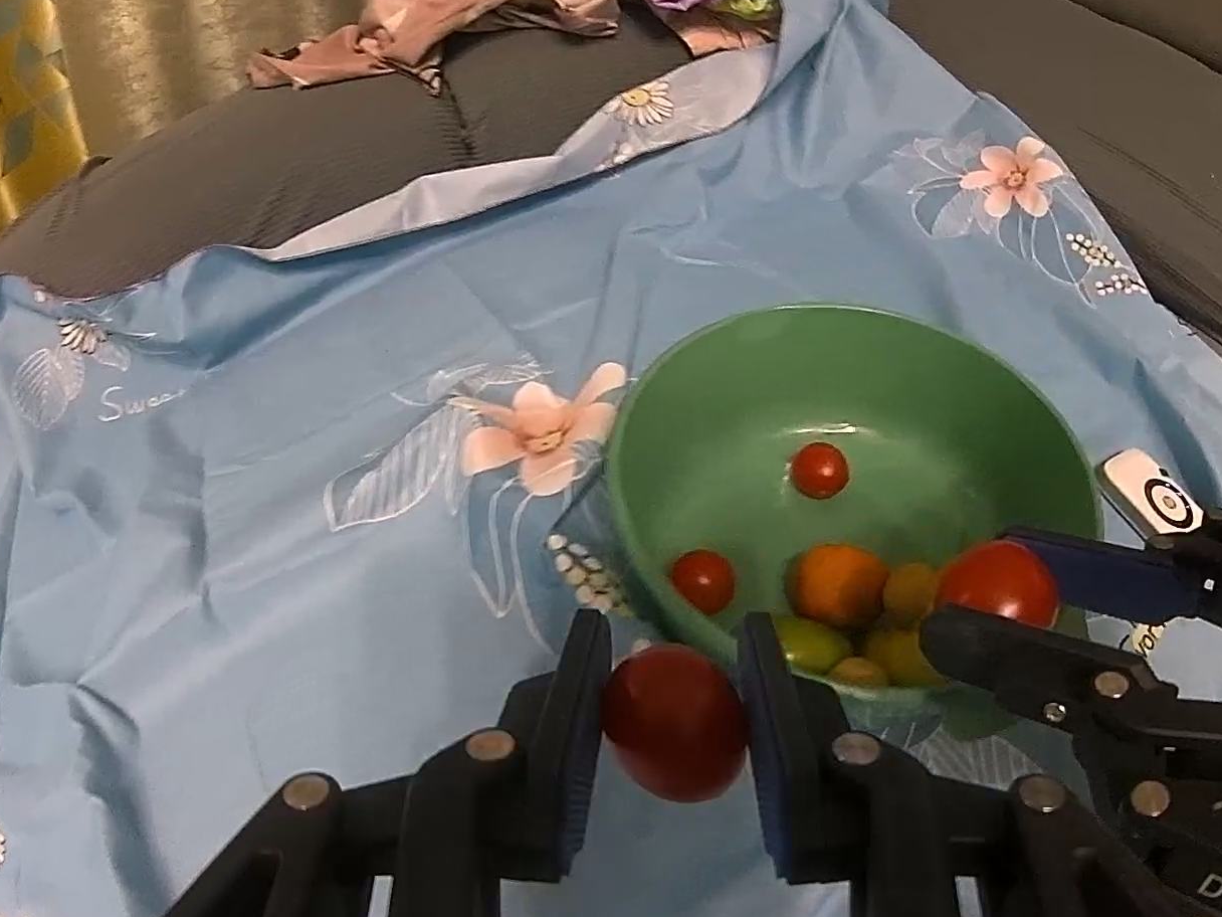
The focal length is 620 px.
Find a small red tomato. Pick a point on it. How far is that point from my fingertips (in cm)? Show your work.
Where the fingertips would meet: pixel (680, 635), depth ~ 13.1 cm
Small red tomato: pixel (704, 578), depth ~ 26.1 cm
Ahead = object depth - fingertip depth = 26.1 - 13.1 = 13.0 cm
Right of the fingertips ~ 1.0 cm
Down from the fingertips ~ 0.9 cm
Straight-line distance = sqrt(ahead**2 + right**2 + down**2) = sqrt(13.0**2 + 1.0**2 + 0.9**2) = 13.1 cm
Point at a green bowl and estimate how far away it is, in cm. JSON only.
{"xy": [950, 441], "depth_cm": 30.8}
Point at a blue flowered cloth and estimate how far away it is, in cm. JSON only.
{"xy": [252, 519], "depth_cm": 28.3}
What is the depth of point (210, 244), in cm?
38.1
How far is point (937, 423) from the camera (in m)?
0.311
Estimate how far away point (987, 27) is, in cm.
56.1
